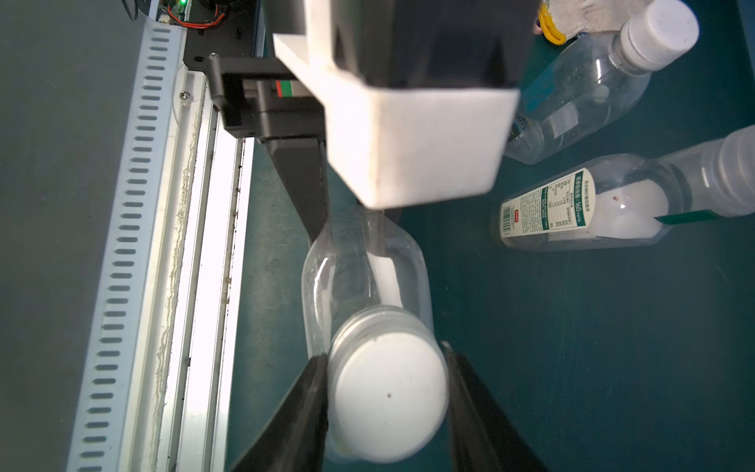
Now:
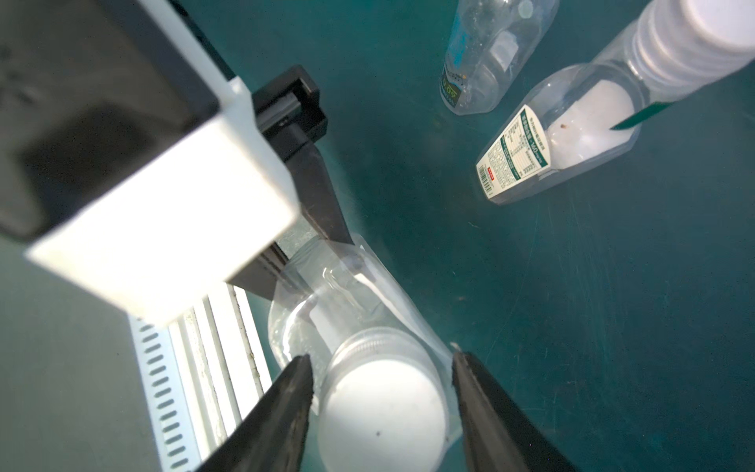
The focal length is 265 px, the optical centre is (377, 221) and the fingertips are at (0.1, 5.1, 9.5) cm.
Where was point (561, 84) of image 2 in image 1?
[622, 165]
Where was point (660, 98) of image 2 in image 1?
[714, 209]
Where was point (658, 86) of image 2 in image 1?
[719, 198]
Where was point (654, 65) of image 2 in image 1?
[726, 179]
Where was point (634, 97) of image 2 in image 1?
[672, 202]
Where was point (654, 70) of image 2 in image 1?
[725, 184]
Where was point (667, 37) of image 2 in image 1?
[748, 162]
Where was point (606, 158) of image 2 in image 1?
[625, 244]
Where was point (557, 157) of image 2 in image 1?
[597, 222]
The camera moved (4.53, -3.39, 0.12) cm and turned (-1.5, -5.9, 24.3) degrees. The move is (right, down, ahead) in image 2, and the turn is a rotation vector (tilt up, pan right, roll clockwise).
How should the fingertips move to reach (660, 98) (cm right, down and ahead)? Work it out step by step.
In image 1: (714, 209)
Lens distortion: small
Corrected for the turn = (714, 209) rotated by (1.5, 5.9, -24.3) degrees = (755, 34)
Disparity in x = 755 - 660 = 95 px
Pixels from centre = 755 - 377 = 378 px
Depth = (focal length · move right - pixels from centre · move ahead) / disparity = (265 · 4.53 - 378 · 0.12) / 95 = (1200.45 - 45.36) / 95 = 1155.09 / 95 = 12.2 cm
Right of the camera ≈ 13.1 cm
Down from the camera ≈ -5.2 cm
From the fingertips = (right, down, depth) - fingertips = (13.1, -5.2, 12.2) - (0.1, 5.1, 9.5) = (13.0, -10.3, 2.7) cm
Is that point where the fingertips would close? no
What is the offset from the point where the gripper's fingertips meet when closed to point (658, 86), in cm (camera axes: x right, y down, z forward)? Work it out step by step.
In image 1: (719, 198)
Lens distortion: small
Corrected for the turn = (719, 198) rotated by (1.5, 5.9, -24.3) degrees = (756, 19)
Disparity in x = 756 - 658 = 98 px
Pixels from centre = 756 - 377 = 379 px
Depth = (focal length · move right - pixels from centre · move ahead) / disparity = (265 · 4.53 - 379 · 0.12) / 98 = (1200.45 - 45.48) / 98 = 1154.97 / 98 = 11.8 cm
Right of the camera ≈ 12.6 cm
Down from the camera ≈ -5.5 cm
From the fingertips = (right, down, depth) - fingertips = (12.6, -5.5, 11.8) - (0.1, 5.1, 9.5) = (12.5, -10.6, 2.3) cm
Is that point where the fingertips would close? no
